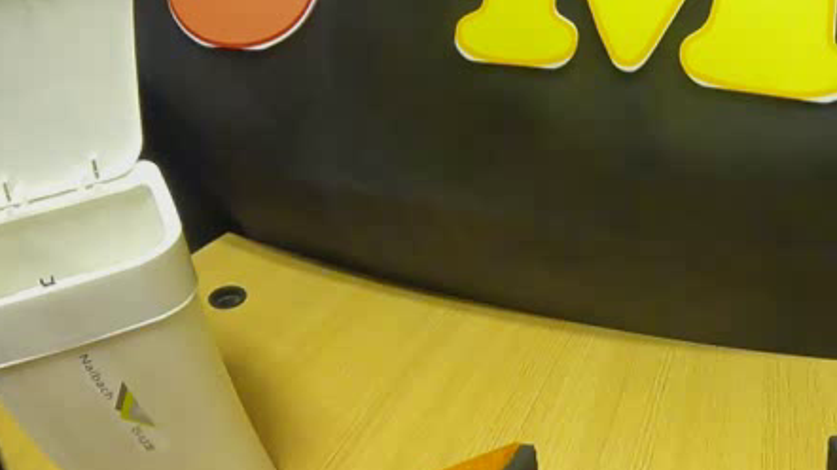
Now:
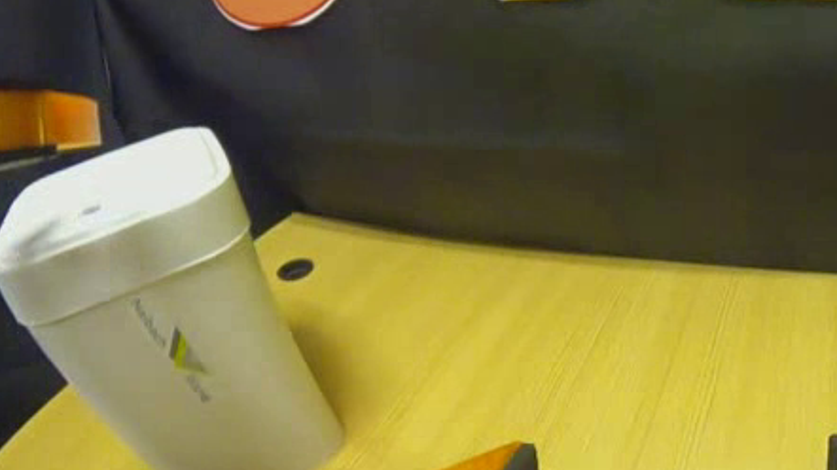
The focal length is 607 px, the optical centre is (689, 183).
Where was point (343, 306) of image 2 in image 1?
[278, 343]
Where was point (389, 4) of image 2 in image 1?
[351, 43]
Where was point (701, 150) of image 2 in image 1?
[652, 228]
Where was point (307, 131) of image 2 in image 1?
[250, 159]
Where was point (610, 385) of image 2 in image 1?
[546, 454]
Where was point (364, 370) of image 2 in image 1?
[300, 413]
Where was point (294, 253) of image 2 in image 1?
[227, 278]
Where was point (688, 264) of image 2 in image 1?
[624, 331]
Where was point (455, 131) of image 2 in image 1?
[405, 182]
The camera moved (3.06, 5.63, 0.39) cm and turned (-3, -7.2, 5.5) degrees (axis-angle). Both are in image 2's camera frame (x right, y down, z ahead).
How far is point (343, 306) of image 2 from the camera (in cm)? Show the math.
Same point in image 1: (278, 343)
Lens distortion: too large to triangulate
Depth by eye ≈ 61.0 cm
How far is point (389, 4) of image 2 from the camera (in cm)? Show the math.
Same point in image 1: (351, 43)
Lens distortion: too large to triangulate
Depth by eye ≈ 56.2 cm
